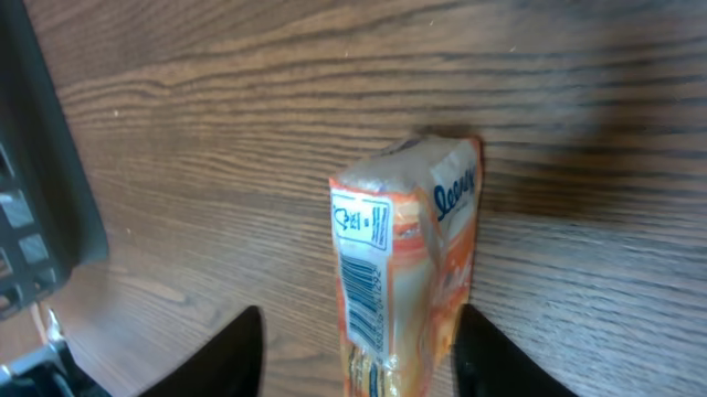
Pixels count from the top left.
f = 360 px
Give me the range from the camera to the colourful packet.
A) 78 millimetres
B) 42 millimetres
A
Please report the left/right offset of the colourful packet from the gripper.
12 millimetres right
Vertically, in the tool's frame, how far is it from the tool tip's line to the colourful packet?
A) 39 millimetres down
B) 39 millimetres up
B
